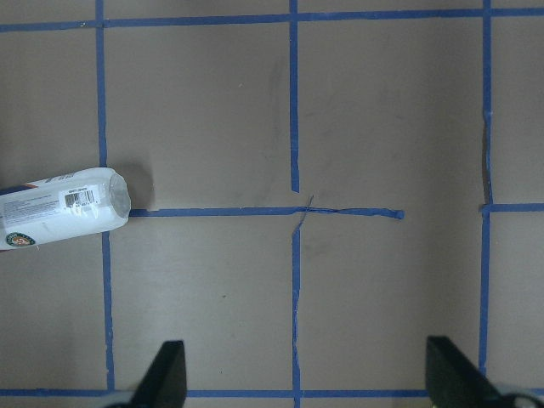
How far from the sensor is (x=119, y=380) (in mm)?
516

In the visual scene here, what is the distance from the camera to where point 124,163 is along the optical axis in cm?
49.9

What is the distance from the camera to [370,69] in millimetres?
484

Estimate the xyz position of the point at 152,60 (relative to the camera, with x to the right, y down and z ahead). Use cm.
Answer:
(-15.0, -18.0, 49.0)

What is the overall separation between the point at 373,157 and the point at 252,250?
0.19m

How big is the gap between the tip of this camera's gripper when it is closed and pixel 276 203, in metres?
0.34

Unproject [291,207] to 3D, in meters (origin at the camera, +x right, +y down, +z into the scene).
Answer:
(0.023, 0.003, 0.497)

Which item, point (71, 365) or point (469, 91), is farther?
point (71, 365)

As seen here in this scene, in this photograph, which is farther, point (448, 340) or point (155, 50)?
point (155, 50)

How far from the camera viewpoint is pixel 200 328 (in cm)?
50.9

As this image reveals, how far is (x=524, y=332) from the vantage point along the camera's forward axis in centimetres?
50.0

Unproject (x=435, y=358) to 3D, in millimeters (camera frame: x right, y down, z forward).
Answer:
(56, 53, 136)

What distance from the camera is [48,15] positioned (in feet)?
1.61

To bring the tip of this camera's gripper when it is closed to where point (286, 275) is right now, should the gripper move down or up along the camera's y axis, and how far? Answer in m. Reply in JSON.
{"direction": "down", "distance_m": 0.032}

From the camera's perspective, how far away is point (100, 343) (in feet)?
1.69

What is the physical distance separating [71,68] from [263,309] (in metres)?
0.39

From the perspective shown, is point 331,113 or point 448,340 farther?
point 331,113

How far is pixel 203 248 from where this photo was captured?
50.3 cm

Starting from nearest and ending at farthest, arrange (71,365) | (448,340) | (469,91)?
1. (448,340)
2. (469,91)
3. (71,365)

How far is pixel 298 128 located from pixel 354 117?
7.1 centimetres

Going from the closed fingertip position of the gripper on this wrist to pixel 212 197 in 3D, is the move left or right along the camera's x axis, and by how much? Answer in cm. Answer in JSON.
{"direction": "left", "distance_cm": 8.8}

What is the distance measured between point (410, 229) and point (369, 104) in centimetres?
16.5

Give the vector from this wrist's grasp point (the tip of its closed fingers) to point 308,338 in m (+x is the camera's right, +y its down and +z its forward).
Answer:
(0.033, 0.114, 0.347)

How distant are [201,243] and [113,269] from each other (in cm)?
12.0

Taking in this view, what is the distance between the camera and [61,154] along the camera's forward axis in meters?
0.50

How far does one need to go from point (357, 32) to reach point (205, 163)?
247mm

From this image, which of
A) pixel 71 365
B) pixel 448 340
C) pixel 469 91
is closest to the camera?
pixel 448 340
